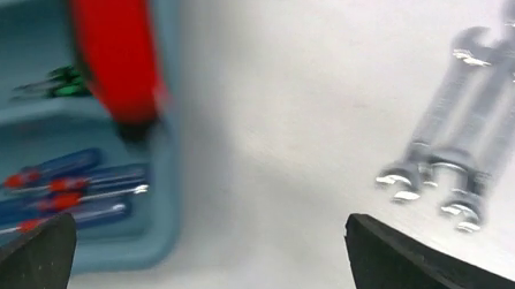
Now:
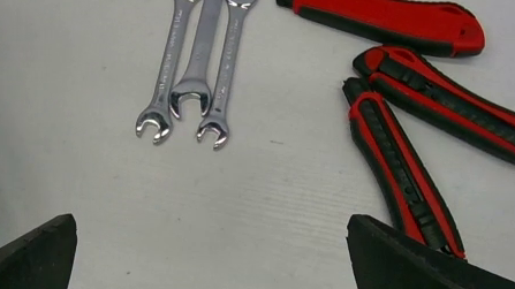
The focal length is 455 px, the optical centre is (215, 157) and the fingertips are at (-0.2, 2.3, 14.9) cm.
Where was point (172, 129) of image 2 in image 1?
[419, 194]
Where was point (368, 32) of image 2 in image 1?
out of view
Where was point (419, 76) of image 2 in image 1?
out of view
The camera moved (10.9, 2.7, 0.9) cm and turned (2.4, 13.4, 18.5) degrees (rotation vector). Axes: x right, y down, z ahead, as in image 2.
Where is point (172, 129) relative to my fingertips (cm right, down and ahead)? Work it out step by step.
Match in image 1: (419, 194)
Lens distortion: small
Corrected for the turn = (419, 194) rotated by (-2.4, -13.4, -18.5) degrees = (307, 164)
Shift in x = 307 − 172 = 135 px
Pixels from centre = 307 − 215 = 92 px
Depth = (focal length × move right − pixels from centre × move ahead) ÷ shift = (455 × 10.9 − 92 × 0.9) ÷ 135 = (4959.5 − 82.8) ÷ 135 = 4876.7 ÷ 135 = 36.1 cm
Right of the camera = (x − centre x) × depth ÷ focal length = (172 − 215) × 36.1 ÷ 455 = -3.4 cm
Down from the camera = (y − centre y) × depth ÷ focal length = (129 − 157) × 36.1 ÷ 455 = -2.2 cm
Offset = (right, down, depth) − fingertips = (-3.4, -2.2, 36.1) − (-0.2, 2.3, 14.9) = (-3.2, -4.5, 21.2) cm
Between the fingers? no
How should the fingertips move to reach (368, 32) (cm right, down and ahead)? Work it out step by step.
Match in image 1: out of view, so can't triangulate
Depth by eye ≈ 34.6 cm
Right of the camera = (x − centre x) × depth ÷ focal length = (368 − 215) × 34.6 ÷ 455 = 11.6 cm
Down from the camera = (y − centre y) × depth ÷ focal length = (32 − 157) × 34.6 ÷ 455 = -9.5 cm
Offset = (right, down, depth) − fingertips = (11.6, -9.5, 34.6) − (-0.2, 2.3, 14.9) = (11.8, -11.8, 19.7) cm
Between the fingers? no
